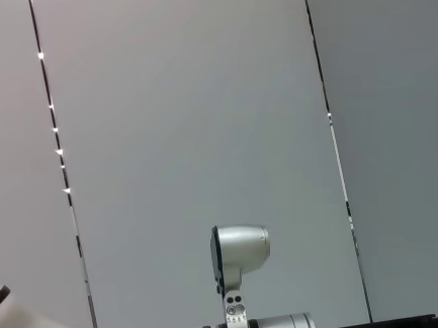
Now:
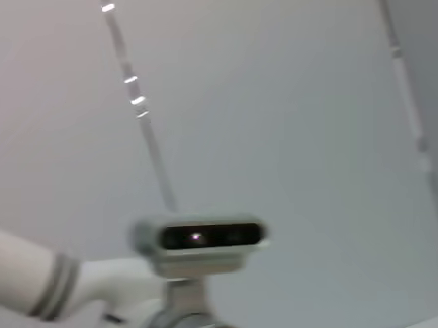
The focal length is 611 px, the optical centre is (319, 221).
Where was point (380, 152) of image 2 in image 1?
[305, 210]
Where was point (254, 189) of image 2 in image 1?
[173, 235]
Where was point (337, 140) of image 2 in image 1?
[263, 194]
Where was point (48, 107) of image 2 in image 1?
out of view
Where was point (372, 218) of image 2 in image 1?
[293, 274]
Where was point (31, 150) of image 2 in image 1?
out of view
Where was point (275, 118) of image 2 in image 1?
[202, 166]
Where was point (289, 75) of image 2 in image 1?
[220, 125]
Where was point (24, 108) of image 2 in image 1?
out of view
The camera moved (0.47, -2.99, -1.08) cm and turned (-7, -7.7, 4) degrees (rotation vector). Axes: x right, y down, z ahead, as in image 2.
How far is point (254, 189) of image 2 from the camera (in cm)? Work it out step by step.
Same point in image 1: (173, 235)
Lens distortion: small
Corrected for the turn = (173, 235) rotated by (7, 7.7, -4) degrees = (256, 168)
Parallax in y = 168 - 189 = -21 px
Pixels from centre = 168 - 221 = -53 px
Depth = (focal length × move down - pixels from centre × move ahead) / parallax = (611 × (-2.99) - (-53) × (-1.08)) / (-21) = (-1826.89 - 57.24) / (-21) = -1884.13 / (-21) = 89.7 cm
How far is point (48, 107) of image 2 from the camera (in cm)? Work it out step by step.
Same point in image 1: out of view, so can't triangulate
Depth by eye ≈ 82.5 cm
